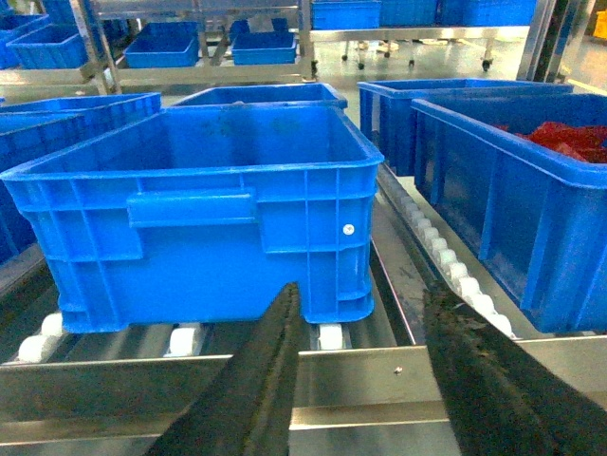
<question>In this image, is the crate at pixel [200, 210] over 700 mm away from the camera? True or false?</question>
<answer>False</answer>
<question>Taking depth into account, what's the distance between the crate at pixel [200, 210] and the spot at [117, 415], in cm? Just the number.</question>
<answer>20.7</answer>
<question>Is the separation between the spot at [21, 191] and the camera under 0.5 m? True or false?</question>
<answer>True</answer>
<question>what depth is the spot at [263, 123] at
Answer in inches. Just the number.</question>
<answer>27.5</answer>
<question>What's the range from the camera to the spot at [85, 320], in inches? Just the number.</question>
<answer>14.7</answer>
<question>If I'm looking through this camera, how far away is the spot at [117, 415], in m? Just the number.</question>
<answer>0.344</answer>
